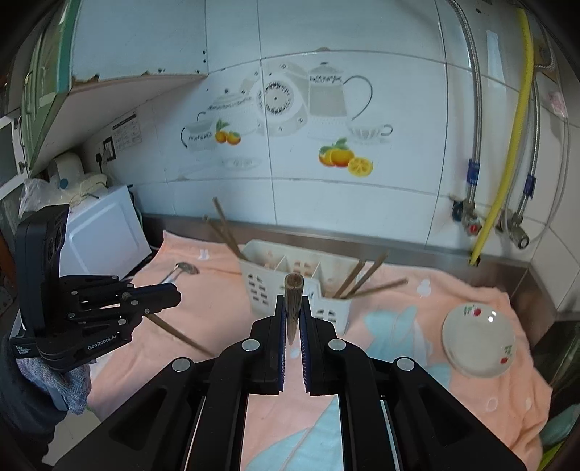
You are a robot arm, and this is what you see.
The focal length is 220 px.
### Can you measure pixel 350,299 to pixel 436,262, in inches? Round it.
9 in or so.

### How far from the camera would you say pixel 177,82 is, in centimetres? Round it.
Pixel 177,82 sits about 32 cm away.

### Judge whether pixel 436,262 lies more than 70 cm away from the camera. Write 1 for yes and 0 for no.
0

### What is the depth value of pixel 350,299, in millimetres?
Somewhere near 316 mm.

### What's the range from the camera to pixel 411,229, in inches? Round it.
16 in or so.

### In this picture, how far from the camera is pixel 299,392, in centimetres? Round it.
29 cm, roughly.

